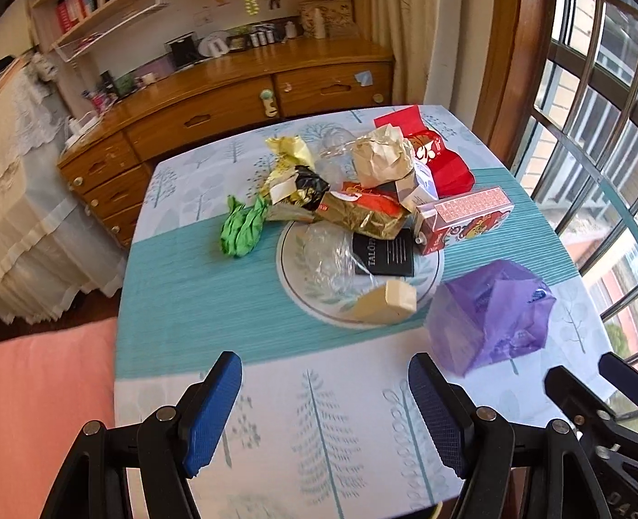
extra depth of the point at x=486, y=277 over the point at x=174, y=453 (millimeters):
156
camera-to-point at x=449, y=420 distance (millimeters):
71
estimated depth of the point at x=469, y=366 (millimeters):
206
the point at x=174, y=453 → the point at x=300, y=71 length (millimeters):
831
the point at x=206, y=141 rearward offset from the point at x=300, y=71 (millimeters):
138
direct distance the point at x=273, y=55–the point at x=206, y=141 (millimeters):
354
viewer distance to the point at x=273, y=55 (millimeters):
718
